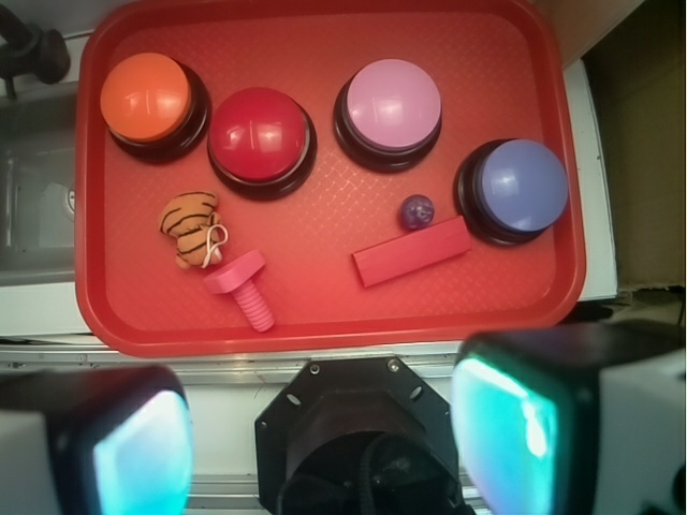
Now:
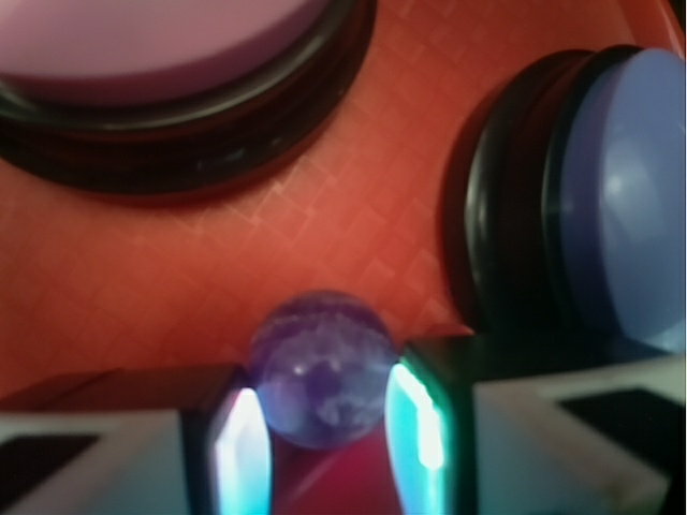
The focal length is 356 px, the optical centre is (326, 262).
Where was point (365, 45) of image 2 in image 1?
[437, 138]
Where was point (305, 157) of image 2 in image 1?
[419, 164]
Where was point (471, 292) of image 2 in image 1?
[459, 200]
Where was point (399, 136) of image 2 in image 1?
[444, 161]
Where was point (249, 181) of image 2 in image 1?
[405, 169]
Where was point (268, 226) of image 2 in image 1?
[408, 180]
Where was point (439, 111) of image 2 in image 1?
[457, 155]
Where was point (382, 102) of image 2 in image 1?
[441, 152]
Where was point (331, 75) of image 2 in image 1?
[429, 146]
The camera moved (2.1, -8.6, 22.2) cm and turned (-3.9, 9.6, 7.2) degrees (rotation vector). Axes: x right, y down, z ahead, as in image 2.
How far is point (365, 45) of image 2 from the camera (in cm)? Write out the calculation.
In image 1: (437, 138)
Lens distortion: too large to triangulate
Depth by eye ≈ 6.8 cm
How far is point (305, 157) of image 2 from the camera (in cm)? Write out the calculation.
In image 1: (419, 164)
Lens distortion: small
Corrected for the turn = (419, 164) rotated by (3.9, -9.6, -7.2) degrees = (345, 133)
Parallax in x = 345 - 305 = 40 px
Pixels from centre = 345 - 326 = 19 px
Depth = (focal length * move right - pixels from centre * move ahead) / parallax = (356 * 2.1 - 19 * 22.2) / 40 = (747.6 - 421.8) / 40 = 325.8 / 40 = 8.1 cm
